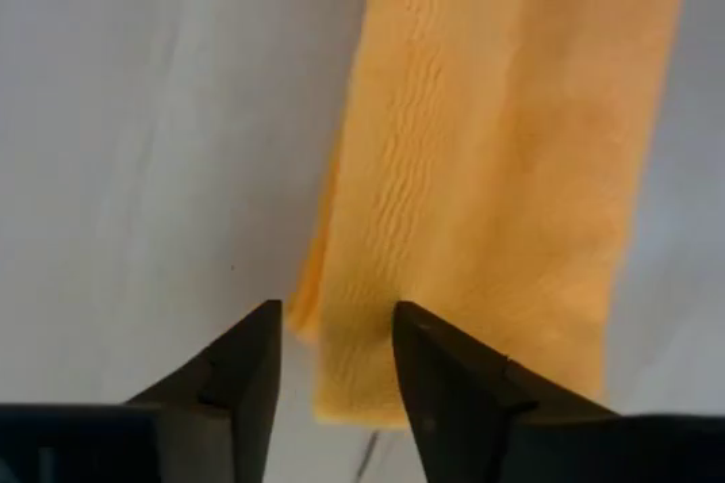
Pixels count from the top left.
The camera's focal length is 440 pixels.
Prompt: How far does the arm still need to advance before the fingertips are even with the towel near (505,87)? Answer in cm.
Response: Approximately 4.7 cm

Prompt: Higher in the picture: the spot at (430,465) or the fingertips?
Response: The fingertips

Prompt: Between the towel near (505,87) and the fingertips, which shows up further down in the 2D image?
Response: The fingertips

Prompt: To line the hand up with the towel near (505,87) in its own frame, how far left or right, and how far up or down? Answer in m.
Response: Right 0.053 m / up 0.056 m

